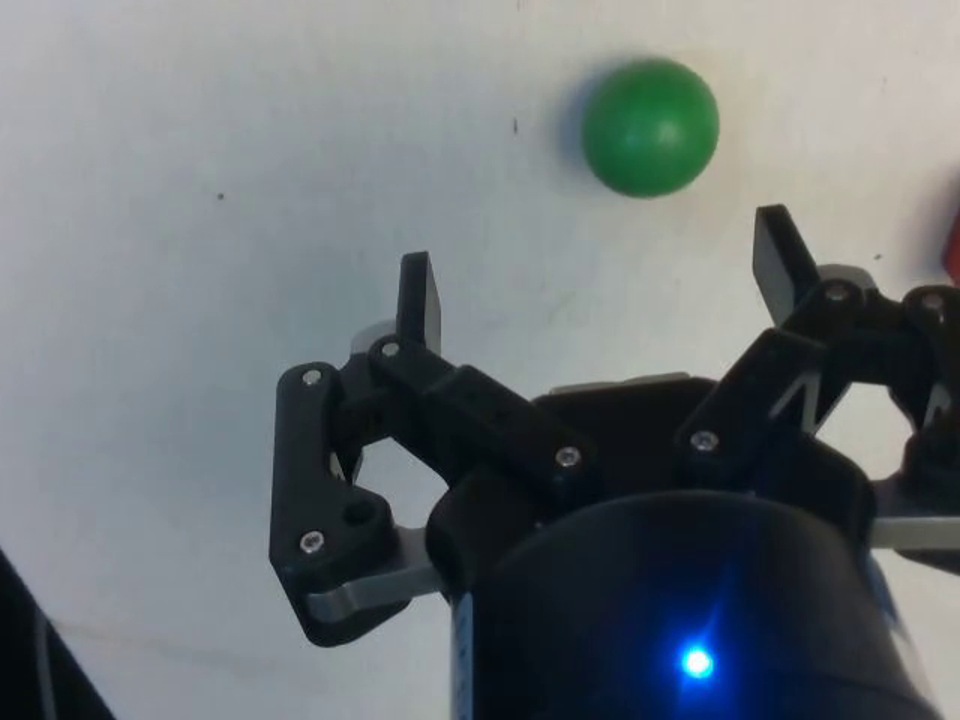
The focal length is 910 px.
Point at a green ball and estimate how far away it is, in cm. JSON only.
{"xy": [651, 119], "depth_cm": 28.3}
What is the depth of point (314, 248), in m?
0.360
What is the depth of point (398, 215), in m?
0.350
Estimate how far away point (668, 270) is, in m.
0.365
